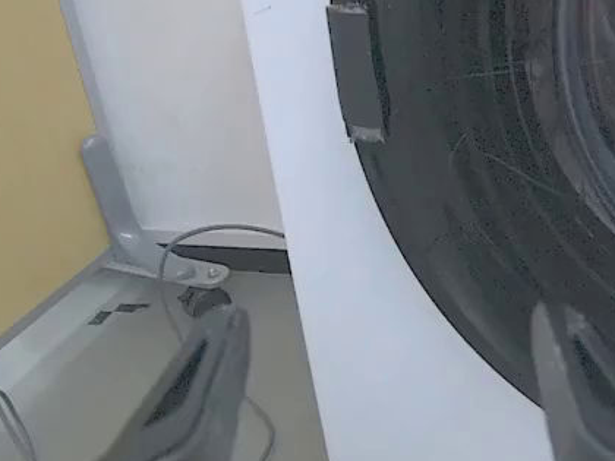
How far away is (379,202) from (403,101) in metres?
0.06

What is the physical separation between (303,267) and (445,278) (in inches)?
3.89

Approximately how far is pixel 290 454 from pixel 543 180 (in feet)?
1.76

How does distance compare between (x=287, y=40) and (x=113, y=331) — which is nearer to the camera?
(x=287, y=40)

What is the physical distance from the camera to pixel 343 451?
0.51 m

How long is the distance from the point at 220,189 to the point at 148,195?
127mm

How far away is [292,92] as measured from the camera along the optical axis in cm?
37.9

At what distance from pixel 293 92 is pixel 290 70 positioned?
11 millimetres

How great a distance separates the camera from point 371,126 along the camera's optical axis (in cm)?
33.8

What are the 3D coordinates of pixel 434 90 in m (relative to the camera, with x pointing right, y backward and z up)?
(0.058, -0.331, 0.064)

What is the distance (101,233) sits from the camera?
1.13m

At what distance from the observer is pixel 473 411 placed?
443mm

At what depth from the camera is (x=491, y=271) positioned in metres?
0.36

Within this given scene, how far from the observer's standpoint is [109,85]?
106.7 centimetres

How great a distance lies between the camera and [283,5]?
0.36 m

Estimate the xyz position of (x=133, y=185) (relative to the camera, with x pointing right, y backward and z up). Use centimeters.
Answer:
(-26.3, -114.6, 6.6)

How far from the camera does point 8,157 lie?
95.0cm

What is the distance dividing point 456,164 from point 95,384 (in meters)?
0.77

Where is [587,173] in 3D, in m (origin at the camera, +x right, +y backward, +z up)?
(0.144, -0.357, 0.029)

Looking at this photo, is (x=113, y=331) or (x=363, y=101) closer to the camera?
(x=363, y=101)
